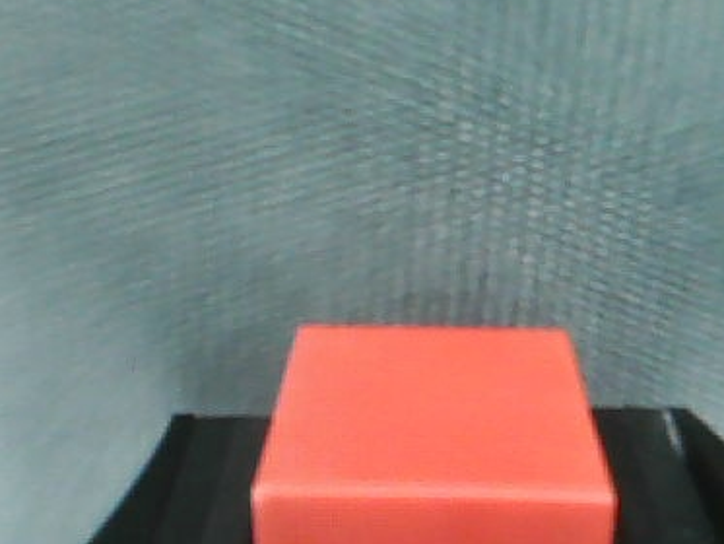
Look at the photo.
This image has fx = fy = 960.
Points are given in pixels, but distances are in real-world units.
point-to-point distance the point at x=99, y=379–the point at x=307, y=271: 32 mm
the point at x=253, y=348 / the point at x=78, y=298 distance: 22 mm
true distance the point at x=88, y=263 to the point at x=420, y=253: 41 mm
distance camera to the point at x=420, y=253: 117 mm
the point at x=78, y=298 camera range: 123 mm
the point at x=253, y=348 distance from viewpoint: 124 mm
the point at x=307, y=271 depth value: 119 mm
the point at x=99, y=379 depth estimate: 128 mm
